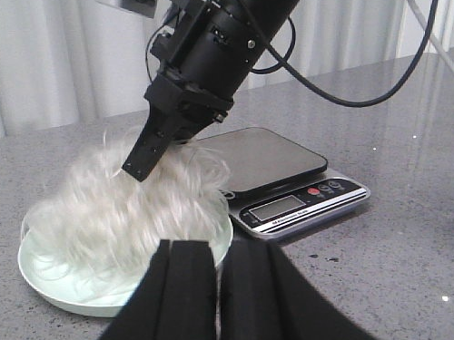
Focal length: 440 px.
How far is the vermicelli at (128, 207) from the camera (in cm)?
38.6
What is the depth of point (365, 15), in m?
1.00
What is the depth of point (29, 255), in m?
0.38
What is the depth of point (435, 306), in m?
0.34
